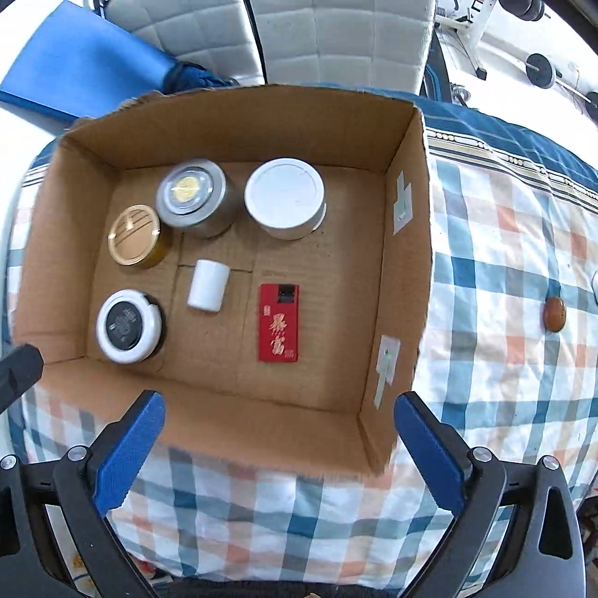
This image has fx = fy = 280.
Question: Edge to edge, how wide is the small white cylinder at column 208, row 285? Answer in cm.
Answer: That'd be about 3.1 centimeters.

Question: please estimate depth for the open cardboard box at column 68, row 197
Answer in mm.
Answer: Roughly 218 millimeters from the viewpoint.

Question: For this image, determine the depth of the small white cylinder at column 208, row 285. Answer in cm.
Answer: Approximately 23.9 centimeters.

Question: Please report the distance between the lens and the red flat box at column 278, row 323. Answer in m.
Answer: About 0.242 meters from the camera.

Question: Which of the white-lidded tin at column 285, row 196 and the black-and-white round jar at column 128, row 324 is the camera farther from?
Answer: The black-and-white round jar.

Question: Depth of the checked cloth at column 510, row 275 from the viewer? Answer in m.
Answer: It's about 0.224 meters away.

